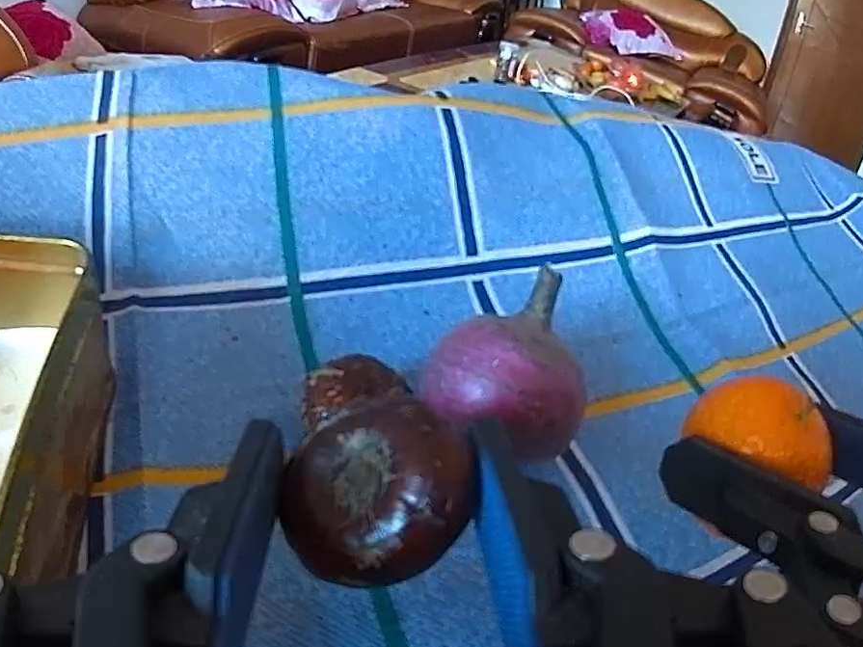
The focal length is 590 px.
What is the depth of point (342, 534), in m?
0.098
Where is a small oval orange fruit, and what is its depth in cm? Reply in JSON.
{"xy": [768, 421], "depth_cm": 11.8}
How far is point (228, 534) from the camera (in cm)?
8.1
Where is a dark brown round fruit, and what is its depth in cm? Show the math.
Pixel: (344, 383)
Edge pixels: (302, 404), (392, 368)
Span in the image = sqrt((392 - 302)**2 + (404 - 368)**2) = 97 px
Real span ~ 3.0 cm
Distance = focal length * real span / span in the image = 590 * 3.0 / 97 = 18.2 cm
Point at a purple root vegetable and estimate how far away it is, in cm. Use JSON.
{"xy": [511, 369], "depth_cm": 16.8}
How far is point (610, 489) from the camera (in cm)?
18.0
